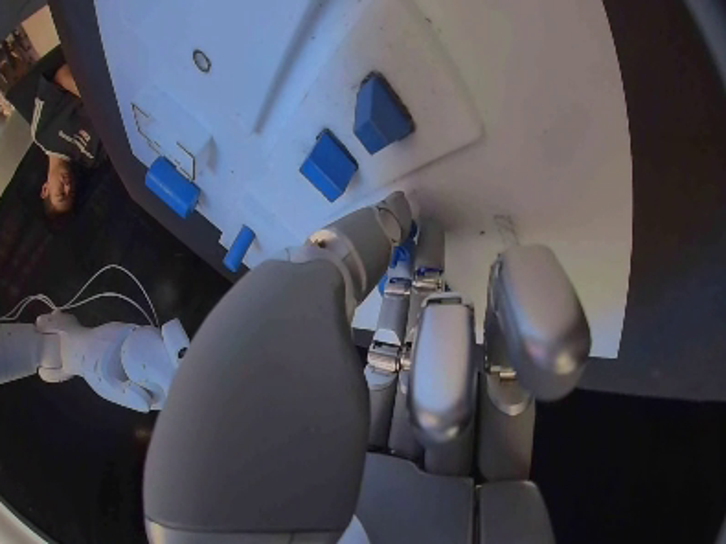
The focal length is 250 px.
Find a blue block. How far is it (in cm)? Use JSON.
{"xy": [381, 116], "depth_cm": 7.4}
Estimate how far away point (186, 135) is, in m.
0.142
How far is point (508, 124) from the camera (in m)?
0.069
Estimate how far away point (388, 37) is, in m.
0.062
